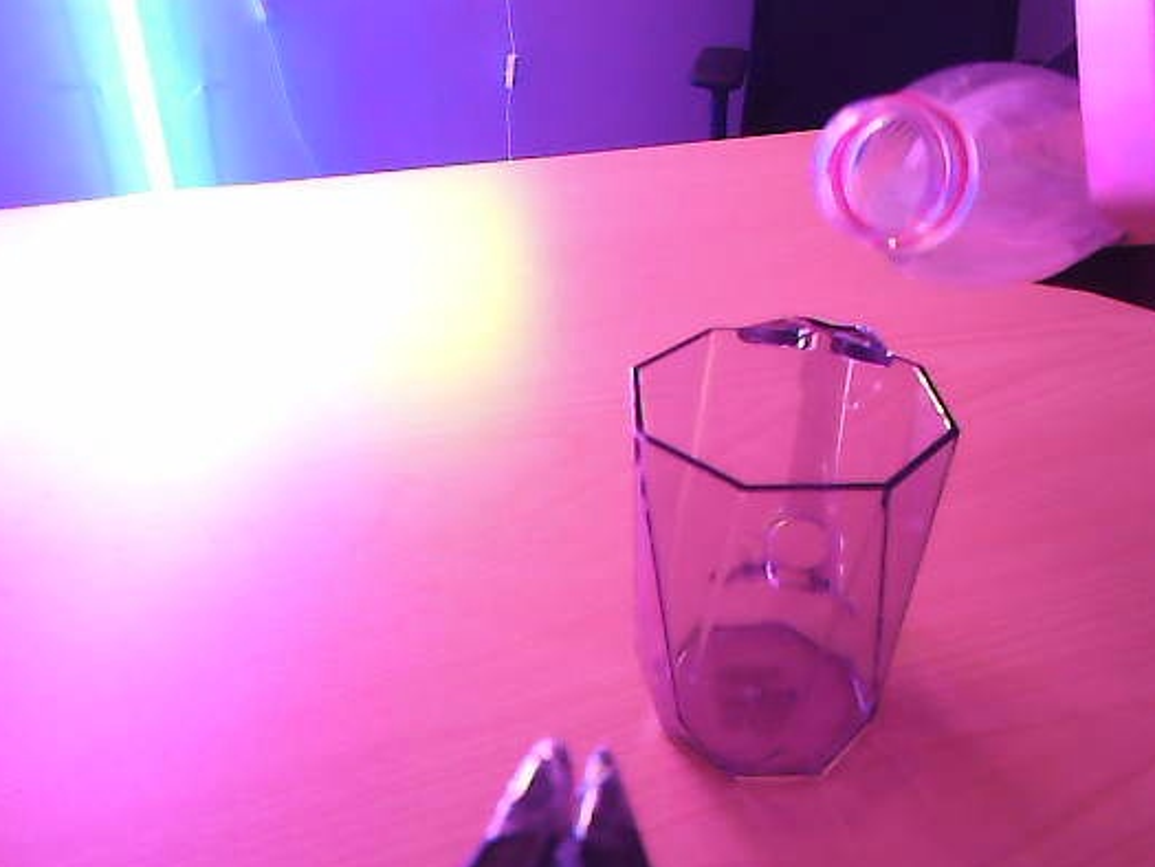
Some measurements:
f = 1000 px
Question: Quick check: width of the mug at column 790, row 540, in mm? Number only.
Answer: 71

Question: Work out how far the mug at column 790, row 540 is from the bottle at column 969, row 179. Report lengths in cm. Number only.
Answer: 8.8

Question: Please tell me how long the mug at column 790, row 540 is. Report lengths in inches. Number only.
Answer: 5.0

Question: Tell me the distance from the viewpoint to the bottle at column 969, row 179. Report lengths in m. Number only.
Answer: 0.218

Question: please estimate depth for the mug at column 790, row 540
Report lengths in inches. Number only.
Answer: 8.7

